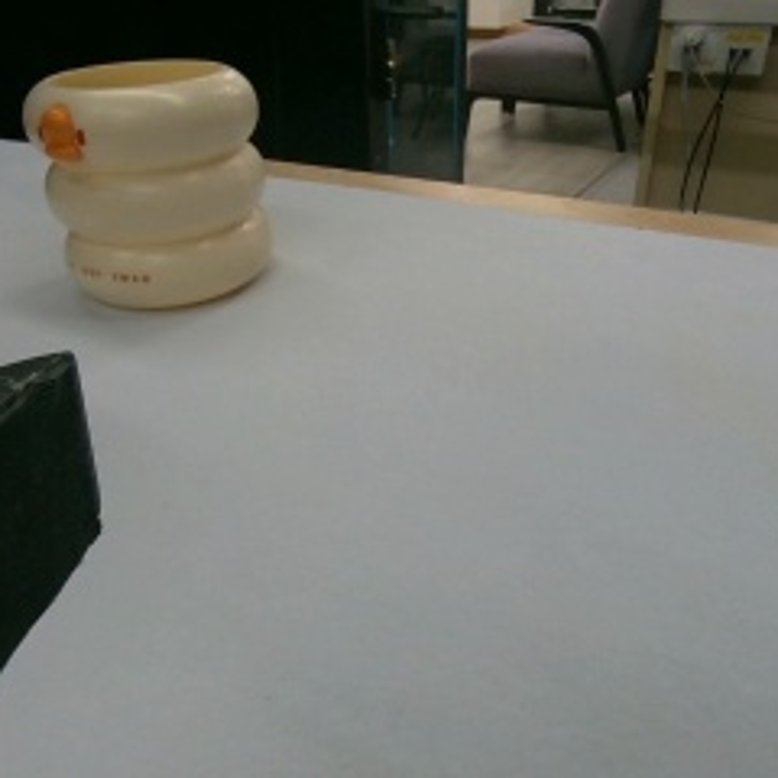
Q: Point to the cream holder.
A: column 150, row 183
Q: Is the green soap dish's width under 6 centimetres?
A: not visible
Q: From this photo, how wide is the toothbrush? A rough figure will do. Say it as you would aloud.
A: no toothbrush visible
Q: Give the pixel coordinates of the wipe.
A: not visible
